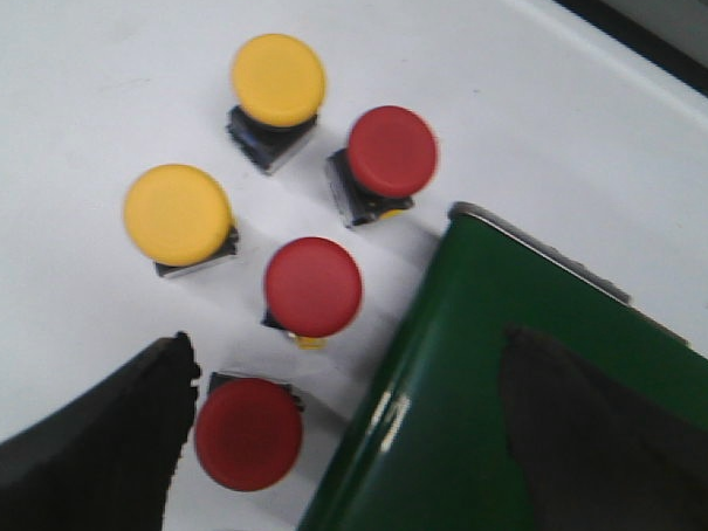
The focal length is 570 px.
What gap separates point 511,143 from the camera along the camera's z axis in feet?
1.054

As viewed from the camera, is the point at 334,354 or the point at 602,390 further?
the point at 334,354

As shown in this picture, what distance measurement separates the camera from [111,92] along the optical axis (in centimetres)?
28.5

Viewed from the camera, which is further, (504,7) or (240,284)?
(504,7)

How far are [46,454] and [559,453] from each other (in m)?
0.075

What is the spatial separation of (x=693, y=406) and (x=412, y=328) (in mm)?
124

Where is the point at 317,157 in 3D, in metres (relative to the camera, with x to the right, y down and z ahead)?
(-0.019, -0.057, 0.300)

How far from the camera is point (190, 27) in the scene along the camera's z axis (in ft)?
0.975

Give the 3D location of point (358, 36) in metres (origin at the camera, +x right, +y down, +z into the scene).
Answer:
(0.003, -0.126, 0.312)

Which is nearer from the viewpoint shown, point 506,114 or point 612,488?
point 612,488

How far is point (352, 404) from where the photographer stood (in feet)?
0.943

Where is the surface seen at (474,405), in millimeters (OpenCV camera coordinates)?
(47, 55, 229)

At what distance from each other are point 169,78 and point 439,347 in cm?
19.2

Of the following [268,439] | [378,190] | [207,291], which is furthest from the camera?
[207,291]

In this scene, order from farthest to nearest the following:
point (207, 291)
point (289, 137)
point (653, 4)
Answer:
point (653, 4)
point (207, 291)
point (289, 137)

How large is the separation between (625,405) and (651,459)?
0.014 metres

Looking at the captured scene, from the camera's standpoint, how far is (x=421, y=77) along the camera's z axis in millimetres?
316

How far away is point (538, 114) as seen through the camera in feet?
1.073

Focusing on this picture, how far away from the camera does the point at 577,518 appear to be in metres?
0.088

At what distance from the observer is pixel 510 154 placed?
32.0cm

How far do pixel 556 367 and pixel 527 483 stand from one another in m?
0.023

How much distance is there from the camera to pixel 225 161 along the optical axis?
29.2 centimetres

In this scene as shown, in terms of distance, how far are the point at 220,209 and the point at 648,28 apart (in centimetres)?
28.2
